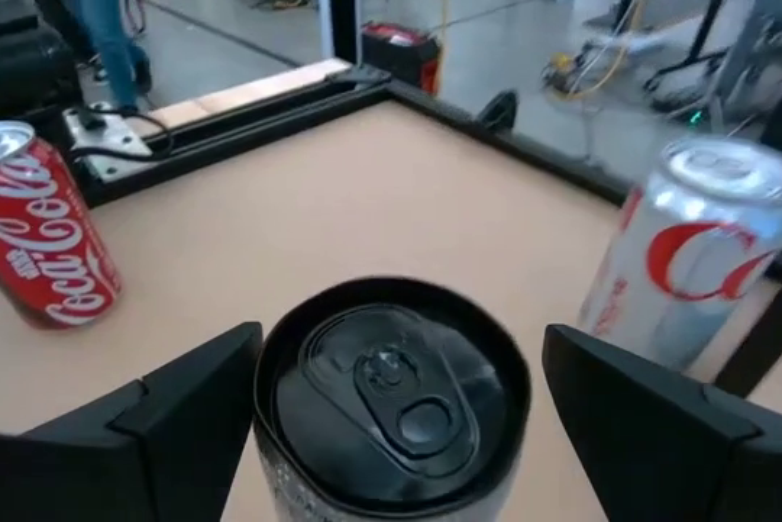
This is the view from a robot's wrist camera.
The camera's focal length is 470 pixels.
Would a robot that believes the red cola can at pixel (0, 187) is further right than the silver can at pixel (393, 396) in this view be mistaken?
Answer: yes
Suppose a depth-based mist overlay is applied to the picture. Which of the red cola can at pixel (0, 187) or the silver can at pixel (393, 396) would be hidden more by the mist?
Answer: the red cola can
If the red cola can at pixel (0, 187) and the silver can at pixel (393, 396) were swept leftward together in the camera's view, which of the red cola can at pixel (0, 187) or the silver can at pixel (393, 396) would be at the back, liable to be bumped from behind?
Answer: the silver can
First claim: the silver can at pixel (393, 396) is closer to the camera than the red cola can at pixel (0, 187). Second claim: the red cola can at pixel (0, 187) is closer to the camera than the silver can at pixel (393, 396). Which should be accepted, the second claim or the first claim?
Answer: the first claim
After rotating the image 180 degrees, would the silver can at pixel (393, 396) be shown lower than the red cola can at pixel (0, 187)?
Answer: no
